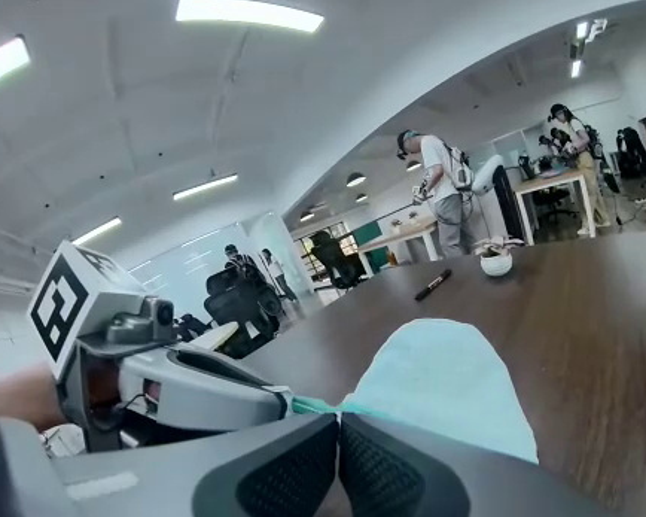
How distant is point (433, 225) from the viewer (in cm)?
189.3

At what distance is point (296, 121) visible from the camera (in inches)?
149.19

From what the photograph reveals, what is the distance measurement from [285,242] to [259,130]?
2.403 m

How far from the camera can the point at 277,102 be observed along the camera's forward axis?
11.848ft

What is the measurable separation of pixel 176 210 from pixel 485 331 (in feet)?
17.749

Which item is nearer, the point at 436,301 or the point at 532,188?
the point at 436,301

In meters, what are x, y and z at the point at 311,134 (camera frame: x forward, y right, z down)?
(3.705, -0.206, -2.095)

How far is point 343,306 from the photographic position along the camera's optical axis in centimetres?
66.6

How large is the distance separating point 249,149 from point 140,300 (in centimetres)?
521.9

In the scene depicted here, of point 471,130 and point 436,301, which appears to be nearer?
point 436,301

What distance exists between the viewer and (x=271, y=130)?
14.162 feet

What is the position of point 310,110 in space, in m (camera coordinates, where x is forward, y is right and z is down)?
(3.475, -0.230, -2.407)

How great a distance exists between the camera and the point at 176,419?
9.2 centimetres

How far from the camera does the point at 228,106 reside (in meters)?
3.243

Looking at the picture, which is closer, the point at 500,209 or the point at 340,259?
the point at 500,209

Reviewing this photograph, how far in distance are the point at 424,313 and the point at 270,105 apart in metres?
4.384

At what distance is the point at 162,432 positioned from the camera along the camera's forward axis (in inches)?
4.03
